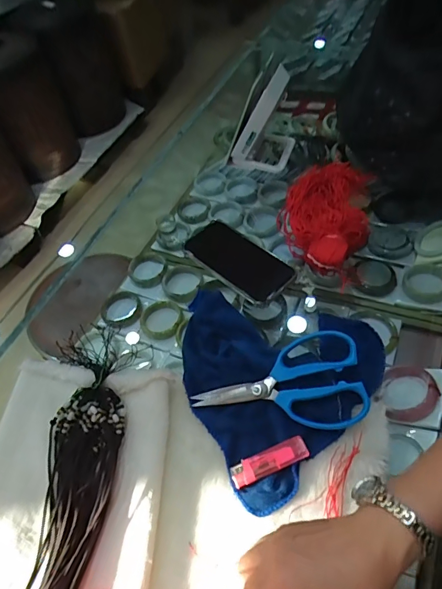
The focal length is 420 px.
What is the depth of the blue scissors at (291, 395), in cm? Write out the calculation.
Opposite edges: (192, 406), (357, 363)
Physical size parallel to the image plane ≈ 18.6 cm
Size in the image = √((357 − 192)² + (406 − 363)²) = 171 px
Depth = focal length × physical size / size in the image = 420 × 18.6 / 171 = 45.7 cm
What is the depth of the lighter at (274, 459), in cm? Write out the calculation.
Opposite edges: (231, 479), (305, 444)
Physical size parallel to the image plane ≈ 8.2 cm
Size in the image = √((305 − 231)² + (479 − 444)²) = 82 px
Depth = focal length × physical size / size in the image = 420 × 8.2 / 82 = 42.0 cm
